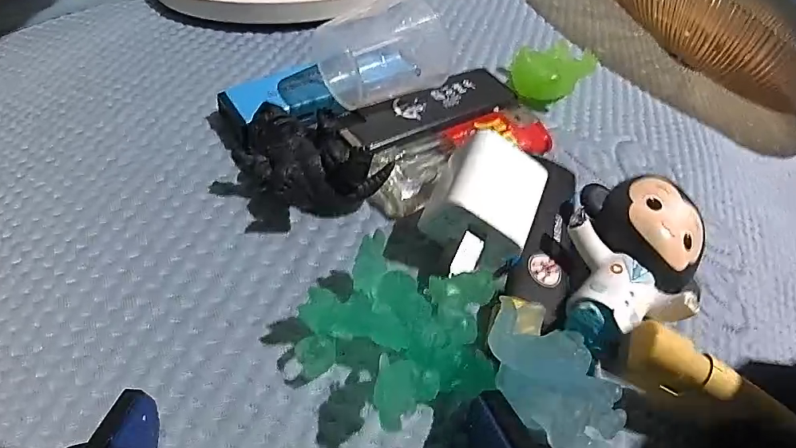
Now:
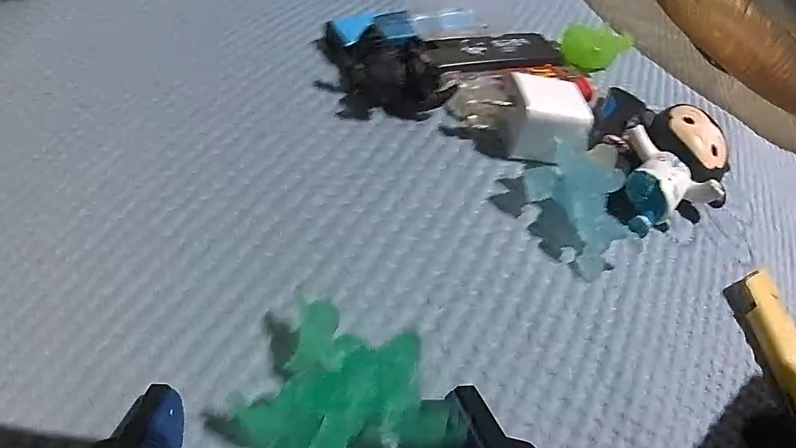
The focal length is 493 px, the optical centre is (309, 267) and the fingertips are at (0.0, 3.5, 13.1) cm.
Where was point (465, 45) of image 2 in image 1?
[399, 108]
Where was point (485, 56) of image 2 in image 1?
[424, 119]
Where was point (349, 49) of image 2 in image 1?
[247, 132]
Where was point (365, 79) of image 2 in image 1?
[271, 174]
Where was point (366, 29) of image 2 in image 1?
[265, 105]
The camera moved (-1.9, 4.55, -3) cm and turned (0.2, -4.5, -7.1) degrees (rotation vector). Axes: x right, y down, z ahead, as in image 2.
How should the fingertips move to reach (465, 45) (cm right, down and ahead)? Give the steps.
Match in image 1: (399, 108)
Lens distortion: too large to triangulate
Estimated depth: about 19.8 cm
Right of the camera: about 7.0 cm
Down from the camera: about -10.0 cm
From the fingertips = (right, down, depth) - fingertips = (7.0, -10.0, 19.8) - (0.0, 3.5, 13.1) = (7.0, -13.5, 6.7) cm
Between the fingers? no
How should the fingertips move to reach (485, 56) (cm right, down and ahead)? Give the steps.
Match in image 1: (424, 119)
Lens distortion: too large to triangulate
Estimated depth: about 19.4 cm
Right of the camera: about 7.8 cm
Down from the camera: about -9.3 cm
From the fingertips = (right, down, depth) - fingertips = (7.8, -9.3, 19.4) - (0.0, 3.5, 13.1) = (7.8, -12.8, 6.3) cm
Between the fingers? no
